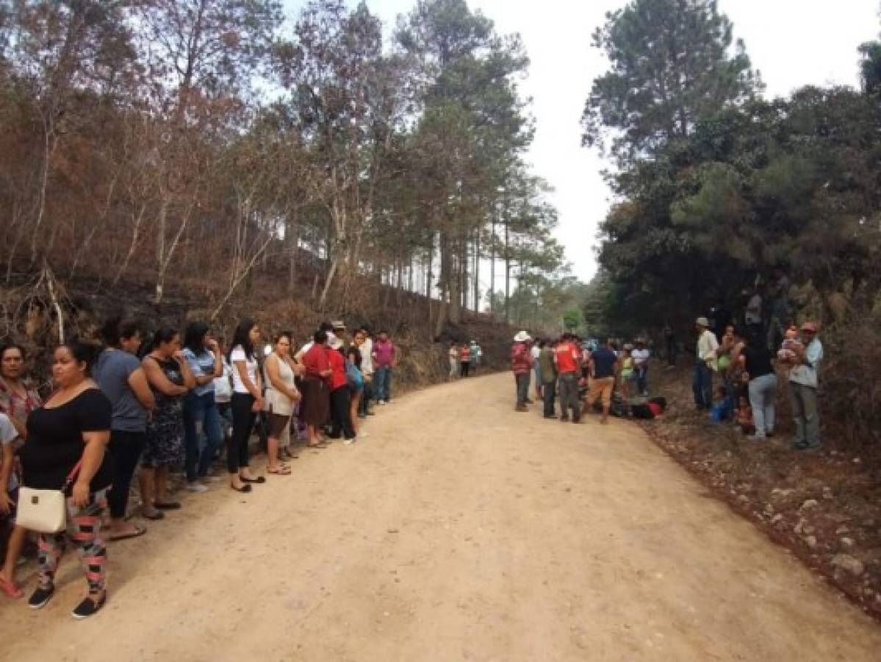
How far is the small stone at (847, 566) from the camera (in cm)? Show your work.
Edge pixels: (832, 557), (864, 570)
Real size ≈ 27.4 cm
Apparent size = sqrt((864 - 832)^2 + (570 - 557)^2) = 35 px
Focal length ≈ 590 px
Distance from the camera = focal length * real size / apparent size = 590 * 27.4 / 35 = 461.9 cm
